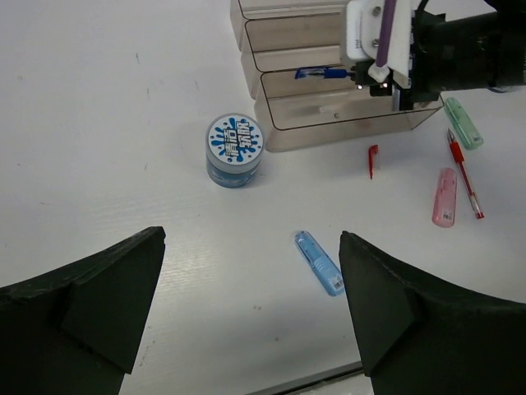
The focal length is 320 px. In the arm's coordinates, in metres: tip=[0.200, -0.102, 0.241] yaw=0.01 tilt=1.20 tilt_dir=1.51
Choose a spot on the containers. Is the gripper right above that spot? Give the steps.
Containers: at (345, 123)
Spot straight below the gripper: (223, 277)
Error right in the image ≈ 0.136 m
Error up in the image ≈ 0.180 m
Image right, in the arm's axes = (cos(yaw), sin(yaw)) = (cos(0.01), sin(0.01)) = (1.000, 0.010)
Image up, in the arm's axes = (-sin(yaw), cos(yaw)) = (-0.010, 1.000)
Move = error right × image right + error up × image up = 0.136 × (1.000, 0.010) + 0.180 × (-0.010, 1.000) = (0.134, 0.181) m
Goal = tip + move = (0.200, -0.102) + (0.134, 0.181) = (0.334, 0.079) m
Distance to move = √(0.134² + 0.181²) = 0.225 m
Lined up (within 0.02 m)? 0.225 ≥ 0.02, so no
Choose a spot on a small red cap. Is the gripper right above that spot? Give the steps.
Small red cap: at (373, 160)
Spot straight below the gripper: (223, 277)
Error right in the image ≈ 0.197 m
Error up in the image ≈ 0.160 m
Image right, in the arm's axes = (cos(yaw), sin(yaw)) = (cos(0.01), sin(0.01)) = (1.000, 0.010)
Image up, in the arm's axes = (-sin(yaw), cos(yaw)) = (-0.010, 1.000)
Move = error right × image right + error up × image up = 0.197 × (1.000, 0.010) + 0.160 × (-0.010, 1.000) = (0.195, 0.162) m
Goal = tip + move = (0.200, -0.102) + (0.195, 0.162) = (0.395, 0.060) m
Distance to move = √(0.195² + 0.162²) = 0.254 m
Lined up (within 0.02 m)? 0.254 ≥ 0.02, so no
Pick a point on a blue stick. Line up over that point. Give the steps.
Blue stick: at (319, 261)
Spot straight below the gripper: (223, 277)
Error right in the image ≈ 0.110 m
Error up in the image ≈ 0.019 m
Image right, in the arm's axes = (cos(yaw), sin(yaw)) = (cos(0.01), sin(0.01)) = (1.000, 0.010)
Image up, in the arm's axes = (-sin(yaw), cos(yaw)) = (-0.010, 1.000)
Move = error right × image right + error up × image up = 0.110 × (1.000, 0.010) + 0.019 × (-0.010, 1.000) = (0.110, 0.020) m
Goal = tip + move = (0.200, -0.102) + (0.110, 0.020) = (0.310, -0.082) m
Distance to move = √(0.110² + 0.020²) = 0.112 m
Already lined up (within 0.02 m)? 0.112 ≥ 0.02, so no
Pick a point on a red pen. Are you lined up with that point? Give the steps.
Red pen: at (465, 173)
Spot straight below the gripper: (223, 277)
Error right in the image ≈ 0.334 m
Error up in the image ≈ 0.150 m
Image right, in the arm's axes = (cos(yaw), sin(yaw)) = (cos(0.01), sin(0.01)) = (1.000, 0.010)
Image up, in the arm's axes = (-sin(yaw), cos(yaw)) = (-0.010, 1.000)
Move = error right × image right + error up × image up = 0.334 × (1.000, 0.010) + 0.150 × (-0.010, 1.000) = (0.333, 0.153) m
Goal = tip + move = (0.200, -0.102) + (0.333, 0.153) = (0.533, 0.051) m
Distance to move = √(0.333² + 0.153²) = 0.366 m
Lined up (within 0.02 m)? 0.366 ≥ 0.02, so no
